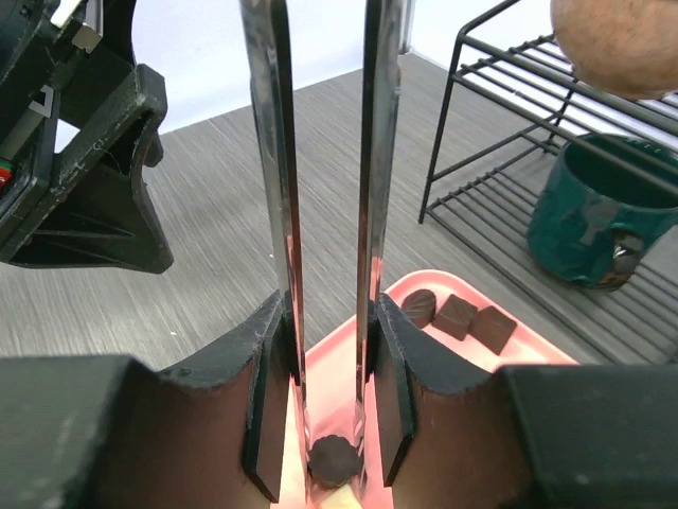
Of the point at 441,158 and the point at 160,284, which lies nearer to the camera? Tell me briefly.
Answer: Going with the point at 160,284.
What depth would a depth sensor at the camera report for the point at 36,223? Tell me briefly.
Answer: The depth is 15.8 cm.
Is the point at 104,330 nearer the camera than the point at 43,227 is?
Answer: No.
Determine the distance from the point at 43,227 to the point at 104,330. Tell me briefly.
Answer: Roughly 16.9 cm in a straight line.
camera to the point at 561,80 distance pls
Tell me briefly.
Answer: It's about 22.7 cm away.
